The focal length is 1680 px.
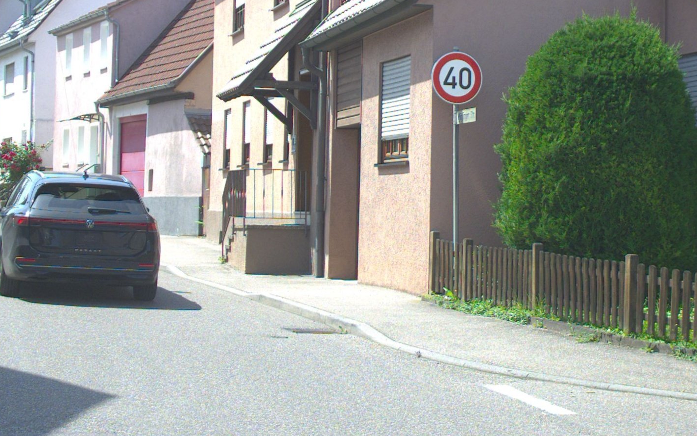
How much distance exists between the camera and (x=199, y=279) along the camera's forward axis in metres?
24.7

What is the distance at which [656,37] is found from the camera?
17.9 meters

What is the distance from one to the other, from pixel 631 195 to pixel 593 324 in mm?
1990

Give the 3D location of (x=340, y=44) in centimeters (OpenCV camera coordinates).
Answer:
(-11, -242, 2354)

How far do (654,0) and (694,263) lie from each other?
3.90m

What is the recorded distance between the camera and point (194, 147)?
40.4 m

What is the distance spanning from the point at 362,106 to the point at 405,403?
1223 centimetres

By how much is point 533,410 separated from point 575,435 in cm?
120

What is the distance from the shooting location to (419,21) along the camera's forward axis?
20512mm

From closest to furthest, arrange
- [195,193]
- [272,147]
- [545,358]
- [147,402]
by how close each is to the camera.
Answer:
[147,402] → [545,358] → [272,147] → [195,193]

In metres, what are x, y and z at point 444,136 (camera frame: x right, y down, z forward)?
(1.11, -0.94, 19.52)

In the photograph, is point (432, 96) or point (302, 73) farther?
point (302, 73)

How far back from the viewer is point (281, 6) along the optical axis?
1177 inches

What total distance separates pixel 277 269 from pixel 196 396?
1381cm

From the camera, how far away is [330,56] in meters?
25.1

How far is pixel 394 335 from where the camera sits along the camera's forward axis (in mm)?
15998

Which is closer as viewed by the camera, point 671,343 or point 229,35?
point 671,343

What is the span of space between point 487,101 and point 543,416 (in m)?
8.30

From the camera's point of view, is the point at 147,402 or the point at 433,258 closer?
the point at 147,402

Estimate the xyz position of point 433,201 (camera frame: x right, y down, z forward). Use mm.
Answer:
(997, -193, 19729)

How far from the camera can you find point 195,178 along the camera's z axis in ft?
132

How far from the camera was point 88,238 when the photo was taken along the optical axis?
18151 millimetres

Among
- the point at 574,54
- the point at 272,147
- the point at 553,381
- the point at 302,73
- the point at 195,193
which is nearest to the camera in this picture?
the point at 553,381
